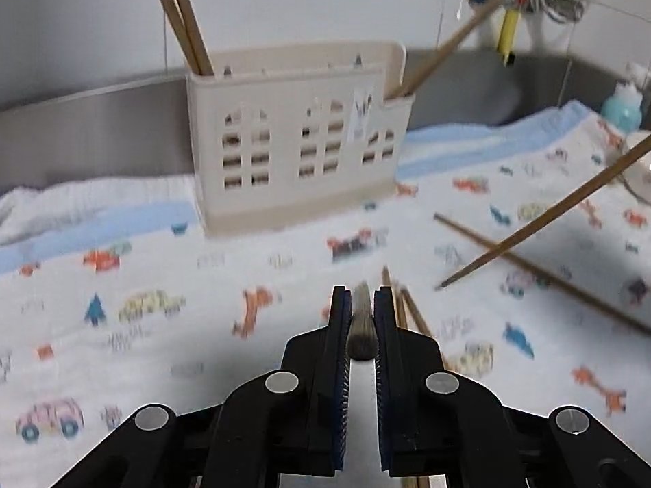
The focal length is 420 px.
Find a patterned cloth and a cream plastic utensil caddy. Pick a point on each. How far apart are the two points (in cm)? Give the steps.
Patterned cloth: at (198, 311), depth: about 27.3 cm
Cream plastic utensil caddy: at (297, 134), depth: about 31.8 cm
Difference across the image: about 14.4 cm
Depth difference = 31.8 - 27.3 = 4.5 cm
Distance = sqrt(difference across the image^2 + depth difference^2) = sqrt(14.4^2 + 4.5^2) = 15.1 cm
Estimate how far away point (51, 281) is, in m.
0.262
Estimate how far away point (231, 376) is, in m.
0.235
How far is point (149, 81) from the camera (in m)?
0.327
